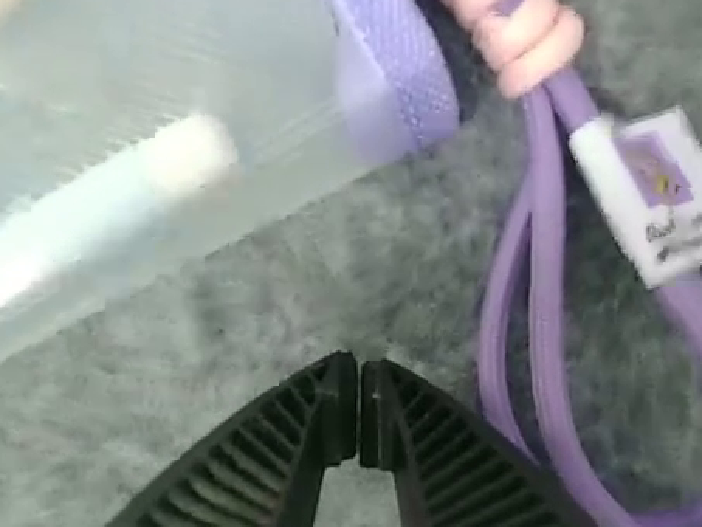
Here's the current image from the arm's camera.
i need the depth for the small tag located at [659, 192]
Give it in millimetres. About 117 millimetres.
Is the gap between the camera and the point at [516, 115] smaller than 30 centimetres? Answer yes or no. Yes.
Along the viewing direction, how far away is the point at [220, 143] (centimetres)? About 13.5 centimetres.
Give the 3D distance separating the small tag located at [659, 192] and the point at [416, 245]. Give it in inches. About 1.8 inches.
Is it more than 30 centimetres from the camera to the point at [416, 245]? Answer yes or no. No.
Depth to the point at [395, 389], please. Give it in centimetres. About 11.7 centimetres.
